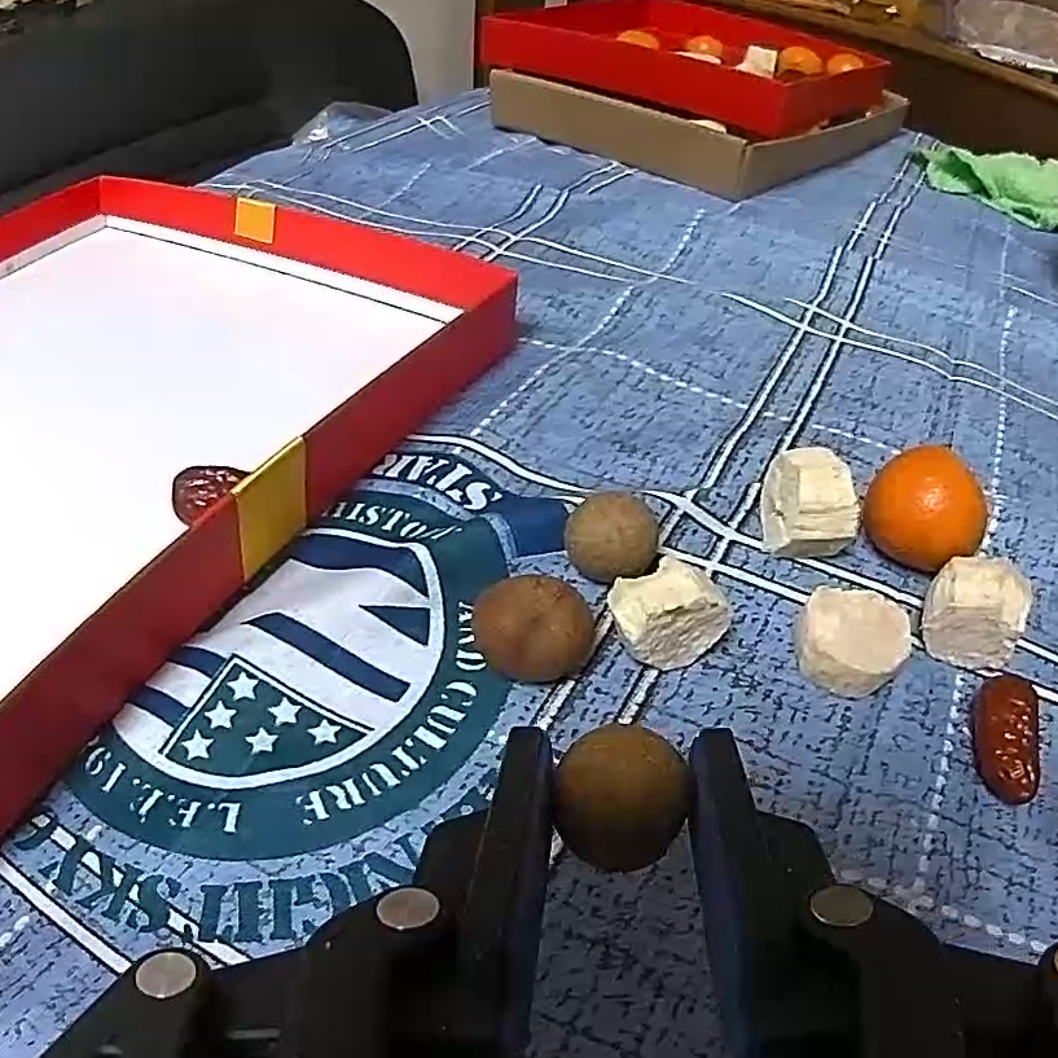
1. The pale chunk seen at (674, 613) narrower than 10 millimetres? (Y/N)
N
2. Judging by the photo, is the dark red date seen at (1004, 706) more to the left or more to the right than the pale chunk?
right
3. Judging by the image, which way, down or up, should the round brown fruit seen at (609, 536) go to reach the dark red date?
down
4. Taking the round brown fruit seen at (609, 536) as the reference point, is the dark red date to the right or to the left in the picture?
right
